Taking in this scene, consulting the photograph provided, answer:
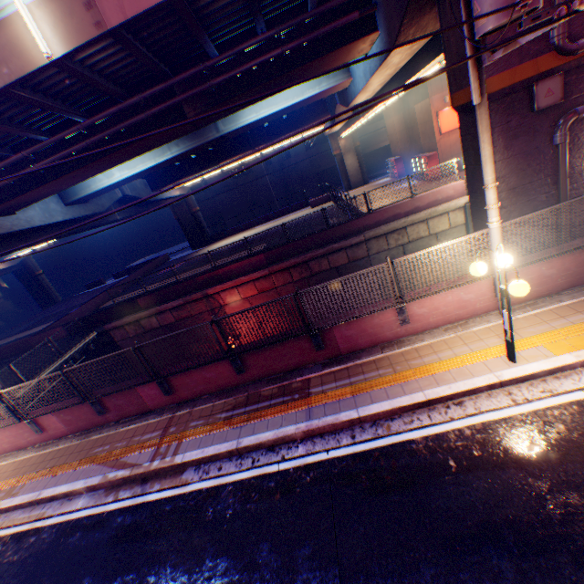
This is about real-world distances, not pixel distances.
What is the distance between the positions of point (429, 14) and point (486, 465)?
36.1 feet

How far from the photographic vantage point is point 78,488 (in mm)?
7066

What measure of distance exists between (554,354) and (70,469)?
1169 cm

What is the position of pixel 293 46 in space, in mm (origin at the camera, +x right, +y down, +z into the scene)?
(45, -8050, 9594)

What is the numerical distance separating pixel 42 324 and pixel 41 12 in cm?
3225

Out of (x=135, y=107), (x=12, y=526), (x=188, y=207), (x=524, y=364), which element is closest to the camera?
(x=524, y=364)

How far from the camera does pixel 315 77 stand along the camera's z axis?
386cm

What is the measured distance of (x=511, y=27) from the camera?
6293 millimetres

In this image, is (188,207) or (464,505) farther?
(188,207)

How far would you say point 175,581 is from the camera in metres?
4.67

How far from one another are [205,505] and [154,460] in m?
2.06

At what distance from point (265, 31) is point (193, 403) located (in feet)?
39.1

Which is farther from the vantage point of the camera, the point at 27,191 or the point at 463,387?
the point at 27,191

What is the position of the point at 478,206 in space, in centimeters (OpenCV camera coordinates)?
(544, -249, 851)

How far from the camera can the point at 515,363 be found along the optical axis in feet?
18.9

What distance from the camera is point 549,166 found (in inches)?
290

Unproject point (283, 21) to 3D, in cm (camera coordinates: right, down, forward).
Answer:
(-29, -892, 962)

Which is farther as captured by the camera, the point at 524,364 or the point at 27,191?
the point at 27,191

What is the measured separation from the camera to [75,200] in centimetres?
1728

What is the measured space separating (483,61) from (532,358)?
18.0 feet

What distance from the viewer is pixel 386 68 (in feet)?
37.0

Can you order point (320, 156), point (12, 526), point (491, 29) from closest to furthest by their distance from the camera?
point (491, 29) < point (12, 526) < point (320, 156)

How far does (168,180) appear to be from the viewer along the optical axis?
27266 millimetres
